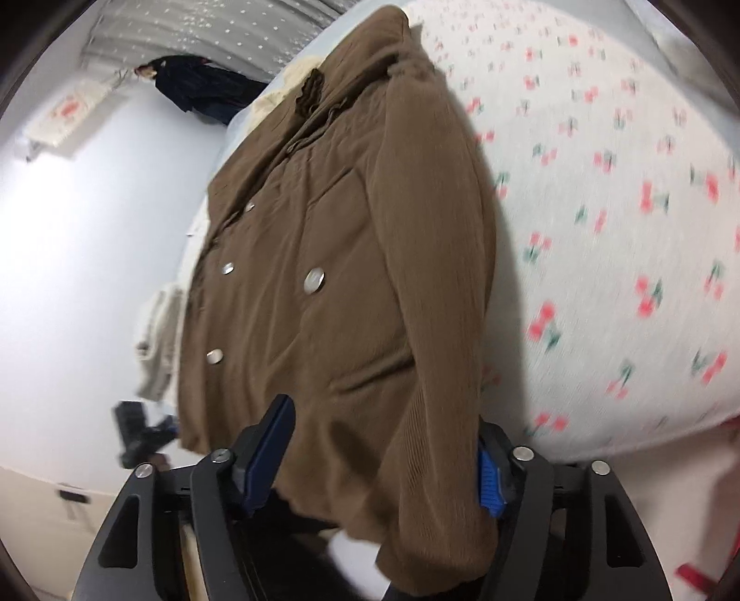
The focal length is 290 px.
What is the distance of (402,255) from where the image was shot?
0.360 feet

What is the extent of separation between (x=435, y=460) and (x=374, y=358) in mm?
57

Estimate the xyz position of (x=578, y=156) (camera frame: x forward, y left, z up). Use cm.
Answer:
(9.0, -9.6, 7.6)

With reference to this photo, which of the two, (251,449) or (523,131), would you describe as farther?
(523,131)

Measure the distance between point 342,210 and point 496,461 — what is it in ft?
0.52

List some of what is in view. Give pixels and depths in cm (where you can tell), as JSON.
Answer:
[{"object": "cream fleece collar", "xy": [286, 88], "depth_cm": 38.4}, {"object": "dark garment", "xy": [203, 85]}]

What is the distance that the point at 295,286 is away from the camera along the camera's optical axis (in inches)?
7.19

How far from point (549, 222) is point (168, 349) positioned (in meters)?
0.83

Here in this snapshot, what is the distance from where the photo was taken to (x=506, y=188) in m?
0.12

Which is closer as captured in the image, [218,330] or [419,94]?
[419,94]

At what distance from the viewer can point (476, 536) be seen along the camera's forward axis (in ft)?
0.21

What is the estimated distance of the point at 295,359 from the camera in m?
0.16

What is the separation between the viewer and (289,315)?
0.585ft

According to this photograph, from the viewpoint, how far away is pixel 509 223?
0.370ft

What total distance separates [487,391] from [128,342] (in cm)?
171.9

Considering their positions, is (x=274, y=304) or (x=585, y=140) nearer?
(x=585, y=140)

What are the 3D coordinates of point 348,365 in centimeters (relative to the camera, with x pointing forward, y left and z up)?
(13.5, 1.1, -2.2)

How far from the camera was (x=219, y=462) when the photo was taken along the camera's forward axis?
6.6 centimetres
